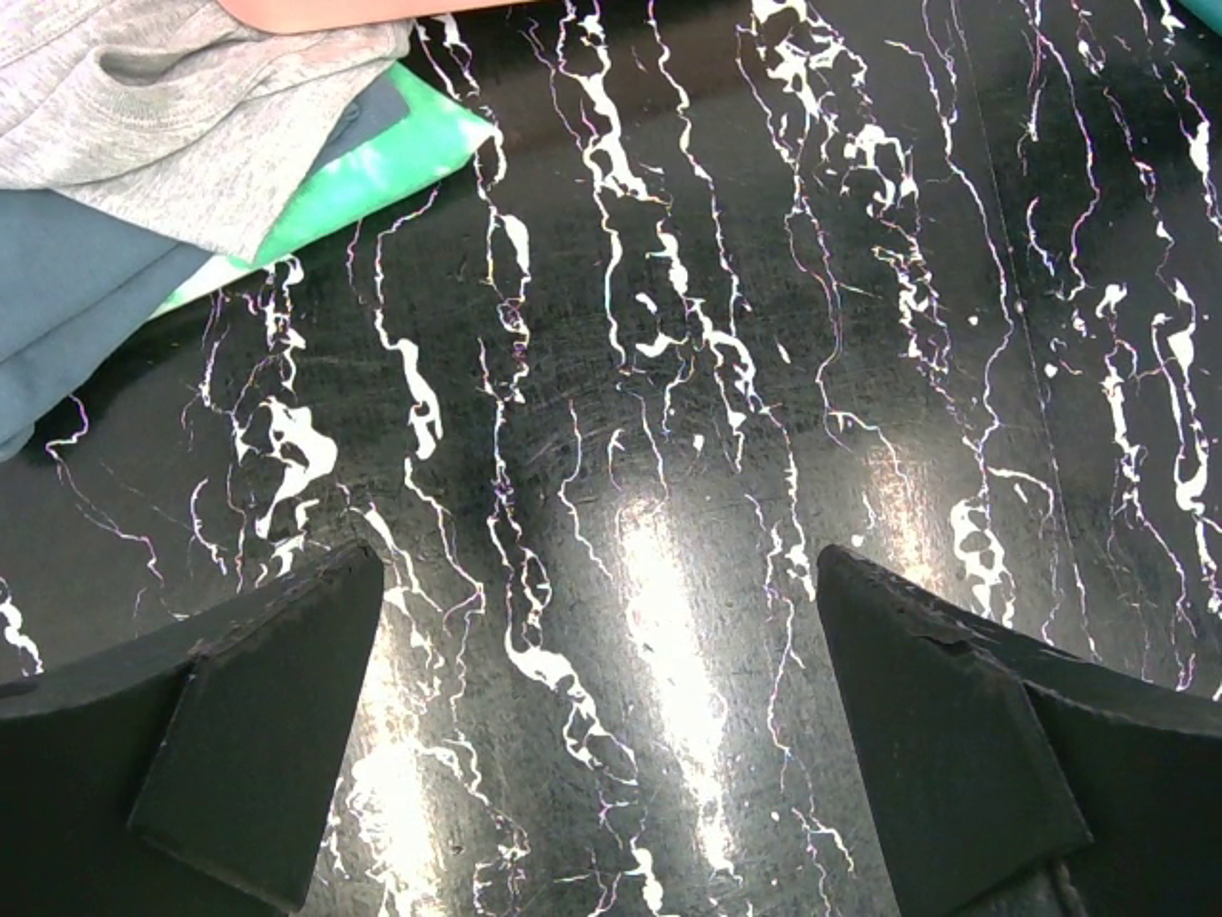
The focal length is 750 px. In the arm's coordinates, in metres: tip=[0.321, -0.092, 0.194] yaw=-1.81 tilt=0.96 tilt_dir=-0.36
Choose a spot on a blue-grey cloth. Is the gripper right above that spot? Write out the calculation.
Blue-grey cloth: at (86, 276)
Going straight down, the gripper lands at: (538, 541)
Gap right in the picture ≈ -0.170 m
Gap up in the picture ≈ 0.097 m
Picture right, in the arm's axes = (cos(yaw), sin(yaw)) = (cos(-1.81), sin(-1.81)) = (-0.237, -0.972)
Picture up, in the arm's axes = (-sin(yaw), cos(yaw)) = (0.972, -0.237)
Move = gap right × picture right + gap up × picture up = -0.170 × (-0.237, -0.972) + 0.097 × (0.972, -0.237) = (0.135, 0.142) m
Target = tip + move = (0.321, -0.092) + (0.135, 0.142) = (0.456, 0.050) m
Length of the move = √(0.135² + 0.142²) = 0.196 m
Lined up (within 0.02 m)? 0.196 ≥ 0.02, so no
